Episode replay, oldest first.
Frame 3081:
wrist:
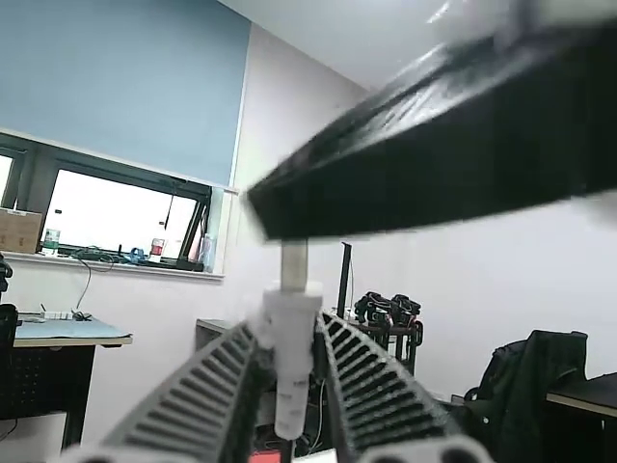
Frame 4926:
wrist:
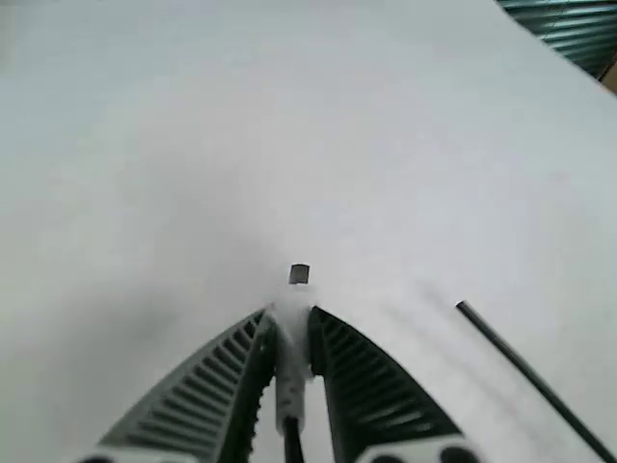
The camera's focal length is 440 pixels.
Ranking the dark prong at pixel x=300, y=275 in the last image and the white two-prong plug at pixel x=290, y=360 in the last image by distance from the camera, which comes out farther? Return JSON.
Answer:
{"estimate": "dark prong"}
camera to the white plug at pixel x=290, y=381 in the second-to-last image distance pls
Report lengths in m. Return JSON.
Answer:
{"estimate_m": 0.1}
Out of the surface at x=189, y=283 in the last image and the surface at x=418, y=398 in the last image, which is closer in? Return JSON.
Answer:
{"estimate": "surface at x=418, y=398 in the last image"}
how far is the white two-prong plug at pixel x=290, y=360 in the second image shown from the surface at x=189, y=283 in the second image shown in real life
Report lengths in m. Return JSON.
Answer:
{"estimate_m": 0.1}
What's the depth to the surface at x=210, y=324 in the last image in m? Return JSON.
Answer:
{"estimate_m": 0.2}
